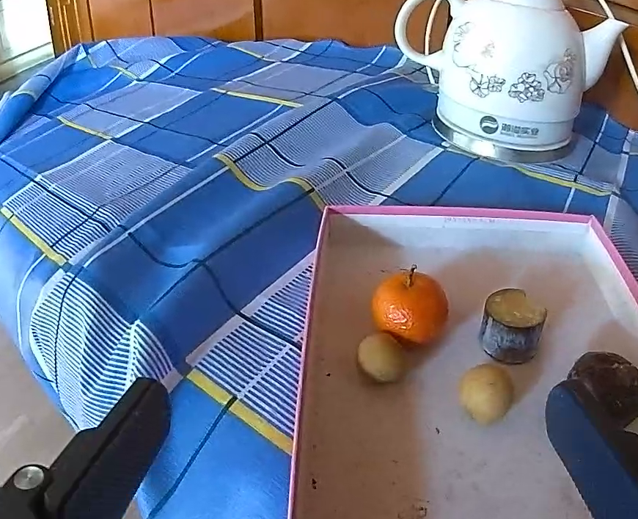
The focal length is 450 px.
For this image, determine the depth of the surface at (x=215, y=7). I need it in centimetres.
80.6 centimetres
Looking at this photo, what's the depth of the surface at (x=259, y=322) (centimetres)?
25.5 centimetres
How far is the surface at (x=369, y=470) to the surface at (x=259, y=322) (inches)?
4.2 inches
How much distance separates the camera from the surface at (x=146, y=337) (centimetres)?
22.1 centimetres
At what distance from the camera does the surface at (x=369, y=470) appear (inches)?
7.1 inches
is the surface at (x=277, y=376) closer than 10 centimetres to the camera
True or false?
false
